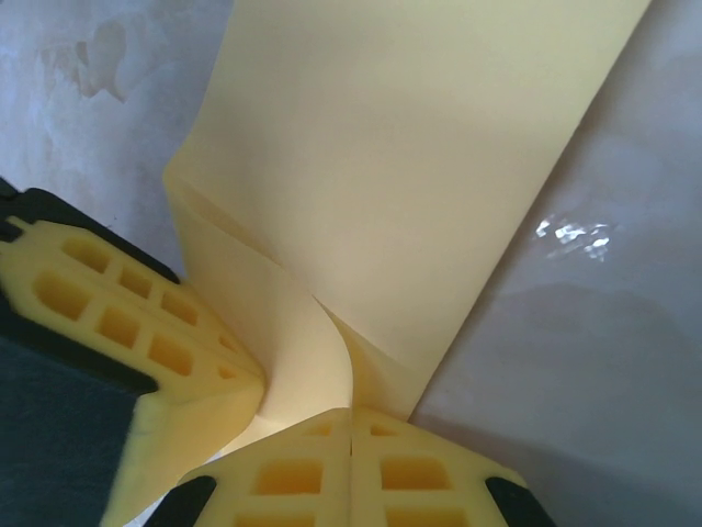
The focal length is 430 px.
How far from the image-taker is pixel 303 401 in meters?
0.103

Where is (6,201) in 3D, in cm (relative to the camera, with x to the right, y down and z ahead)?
(-7.5, -1.4, 9.3)

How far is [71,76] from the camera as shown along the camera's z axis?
171mm

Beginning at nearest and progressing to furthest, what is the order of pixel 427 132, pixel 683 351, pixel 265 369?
pixel 683 351 < pixel 427 132 < pixel 265 369

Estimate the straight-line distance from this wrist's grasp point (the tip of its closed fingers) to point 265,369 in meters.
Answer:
0.030

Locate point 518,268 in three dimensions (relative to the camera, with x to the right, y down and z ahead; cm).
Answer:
(2.8, 0.0, 7.3)

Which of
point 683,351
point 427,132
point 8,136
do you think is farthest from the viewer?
point 8,136

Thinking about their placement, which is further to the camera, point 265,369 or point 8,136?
point 8,136

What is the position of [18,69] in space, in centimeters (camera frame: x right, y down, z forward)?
(-16.1, -9.5, 20.6)

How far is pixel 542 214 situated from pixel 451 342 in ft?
0.091

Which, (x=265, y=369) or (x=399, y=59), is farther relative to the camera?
(x=265, y=369)

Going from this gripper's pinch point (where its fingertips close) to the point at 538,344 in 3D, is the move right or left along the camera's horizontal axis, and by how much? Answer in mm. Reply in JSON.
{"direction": "right", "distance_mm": 30}

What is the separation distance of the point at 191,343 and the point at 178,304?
0.016 m

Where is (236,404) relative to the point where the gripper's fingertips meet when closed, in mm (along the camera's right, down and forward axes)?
(-27, -4, 6)

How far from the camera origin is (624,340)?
0.064 m

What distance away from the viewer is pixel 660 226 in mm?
61

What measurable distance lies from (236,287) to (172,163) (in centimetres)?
4.6

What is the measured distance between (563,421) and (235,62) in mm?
111

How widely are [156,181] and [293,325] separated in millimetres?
72

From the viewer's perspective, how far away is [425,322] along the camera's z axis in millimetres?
84

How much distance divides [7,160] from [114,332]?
19.8 cm

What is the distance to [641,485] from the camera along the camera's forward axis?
0.210ft

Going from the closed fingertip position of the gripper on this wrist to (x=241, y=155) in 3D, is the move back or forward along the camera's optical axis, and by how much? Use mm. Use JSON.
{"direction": "forward", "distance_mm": 19}

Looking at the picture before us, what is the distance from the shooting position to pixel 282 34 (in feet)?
0.334

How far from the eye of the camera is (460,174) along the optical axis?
3.08 inches

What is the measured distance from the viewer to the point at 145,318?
93mm
